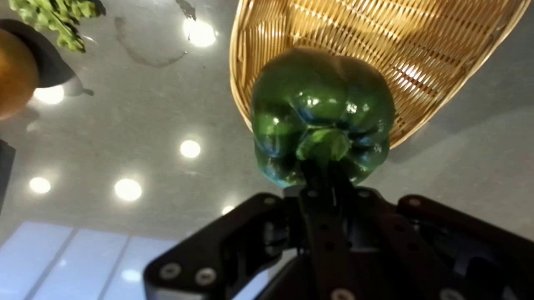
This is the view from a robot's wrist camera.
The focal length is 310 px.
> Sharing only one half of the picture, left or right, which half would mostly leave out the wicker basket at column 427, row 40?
left
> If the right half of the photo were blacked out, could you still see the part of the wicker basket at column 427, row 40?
no
